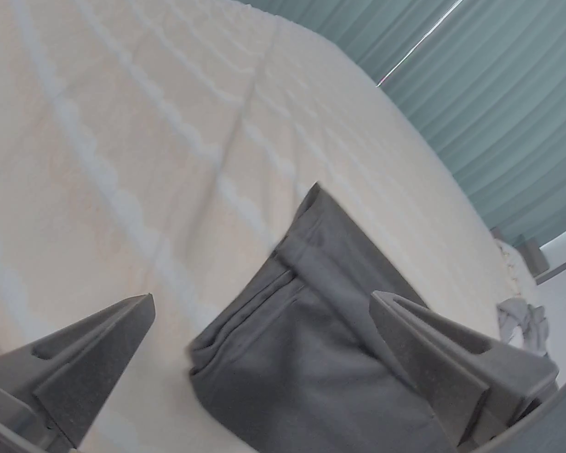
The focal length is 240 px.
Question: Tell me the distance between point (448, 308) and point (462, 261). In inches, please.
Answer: 9.3 inches

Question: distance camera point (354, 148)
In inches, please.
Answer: 14.6 inches

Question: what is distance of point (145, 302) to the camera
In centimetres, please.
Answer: 8.9 centimetres

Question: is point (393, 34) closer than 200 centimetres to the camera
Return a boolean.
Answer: True

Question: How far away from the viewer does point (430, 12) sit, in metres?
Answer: 0.935 metres

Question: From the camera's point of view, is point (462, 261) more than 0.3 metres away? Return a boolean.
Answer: True

